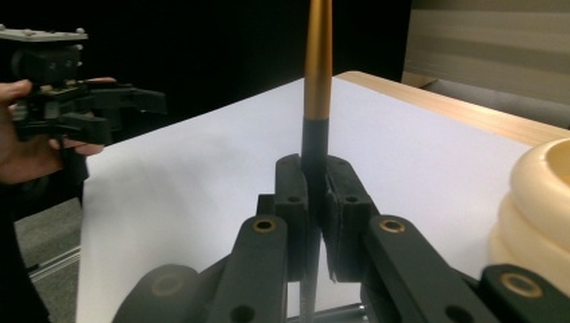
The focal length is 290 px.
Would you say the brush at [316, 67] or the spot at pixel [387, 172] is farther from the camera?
spot at pixel [387, 172]

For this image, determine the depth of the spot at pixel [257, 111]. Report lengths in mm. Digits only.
546

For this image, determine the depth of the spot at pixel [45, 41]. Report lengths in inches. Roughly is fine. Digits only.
11

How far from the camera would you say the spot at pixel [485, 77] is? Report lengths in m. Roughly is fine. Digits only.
1.36

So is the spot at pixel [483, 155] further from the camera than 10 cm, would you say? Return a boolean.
true

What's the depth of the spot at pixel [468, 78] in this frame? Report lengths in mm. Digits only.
1431

